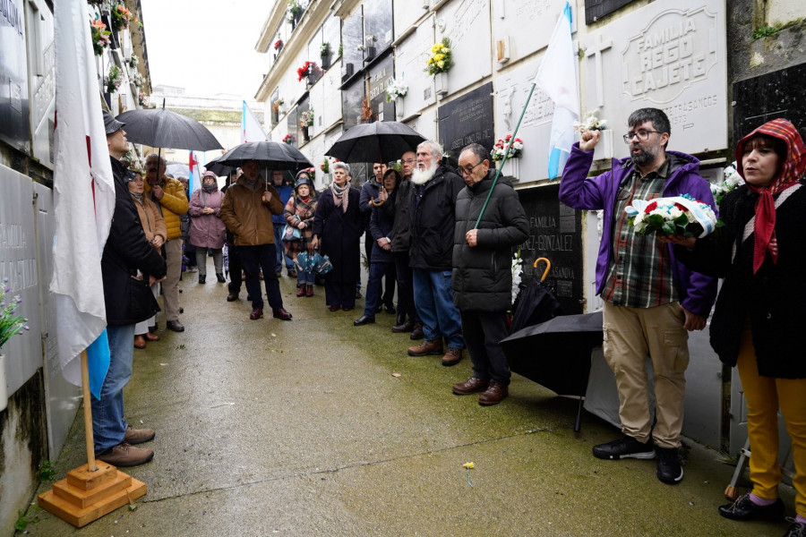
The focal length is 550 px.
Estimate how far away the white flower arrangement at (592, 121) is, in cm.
435.2
